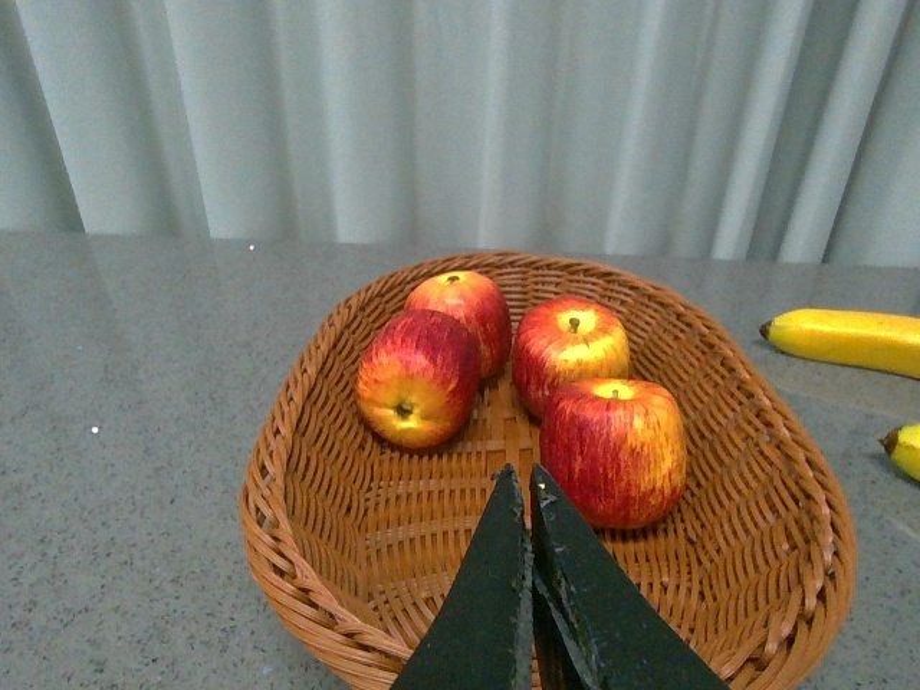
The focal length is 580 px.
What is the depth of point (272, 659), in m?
0.225
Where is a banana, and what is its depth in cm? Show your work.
Position in the image: (838, 337)
Opposite edges: (838, 363), (845, 311)
Apparent size = √((845 - 838)² + (363 - 311)²) = 52 px
Real size ≈ 3.9 cm
Distance = focal length · real size / apparent size = 580 · 3.9 / 52 = 43.5 cm
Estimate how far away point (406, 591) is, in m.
0.239
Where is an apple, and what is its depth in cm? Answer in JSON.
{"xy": [611, 431], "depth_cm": 24.0}
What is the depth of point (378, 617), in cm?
22.7
